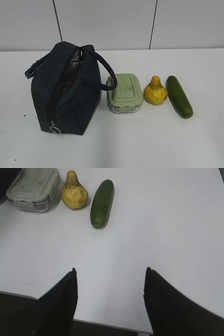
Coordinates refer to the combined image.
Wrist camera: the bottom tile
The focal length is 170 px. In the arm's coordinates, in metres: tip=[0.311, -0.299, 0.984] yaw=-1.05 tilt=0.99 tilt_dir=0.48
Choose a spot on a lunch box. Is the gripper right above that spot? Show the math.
Lunch box: at (34, 188)
Spot straight below the gripper: (103, 325)
Error right in the picture ≈ -0.166 m
Error up in the picture ≈ 0.295 m
Picture right, in the arm's axes = (cos(yaw), sin(yaw)) = (cos(-1.05), sin(-1.05)) = (0.498, -0.867)
Picture up, in the arm's axes = (-sin(yaw), cos(yaw)) = (0.867, 0.498)
Move = error right · picture right + error up · picture up = -0.166 · (0.498, -0.867) + 0.295 · (0.867, 0.498) = (0.173, 0.291) m
Target = tip + move = (0.311, -0.299) + (0.173, 0.291) = (0.484, -0.008) m
Length of the move = √(0.173² + 0.291²) = 0.339 m
Lined up (within 0.02 m)? 0.339 ≥ 0.02, so no
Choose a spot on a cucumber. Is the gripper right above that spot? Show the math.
Cucumber: at (102, 202)
Spot straight below the gripper: (103, 325)
Error right in the picture ≈ -0.006 m
Error up in the picture ≈ 0.275 m
Picture right, in the arm's axes = (cos(yaw), sin(yaw)) = (cos(-1.05), sin(-1.05)) = (0.498, -0.867)
Picture up, in the arm's axes = (-sin(yaw), cos(yaw)) = (0.867, 0.498)
Move = error right · picture right + error up · picture up = -0.006 · (0.498, -0.867) + 0.275 · (0.867, 0.498) = (0.235, 0.142) m
Target = tip + move = (0.311, -0.299) + (0.235, 0.142) = (0.546, -0.157) m
Length of the move = √(0.235² + 0.142²) = 0.275 m
Lined up (within 0.02 m)? 0.275 ≥ 0.02, so no
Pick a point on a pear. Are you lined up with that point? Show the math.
Pear: at (74, 192)
Spot straight below the gripper: (103, 325)
Error right in the picture ≈ -0.073 m
Error up in the picture ≈ 0.289 m
Picture right, in the arm's axes = (cos(yaw), sin(yaw)) = (cos(-1.05), sin(-1.05)) = (0.498, -0.867)
Picture up, in the arm's axes = (-sin(yaw), cos(yaw)) = (0.867, 0.498)
Move = error right · picture right + error up · picture up = -0.073 · (0.498, -0.867) + 0.289 · (0.867, 0.498) = (0.214, 0.207) m
Target = tip + move = (0.311, -0.299) + (0.214, 0.207) = (0.525, -0.092) m
Length of the move = √(0.214² + 0.207²) = 0.298 m
Lined up (within 0.02 m)? 0.298 ≥ 0.02, so no
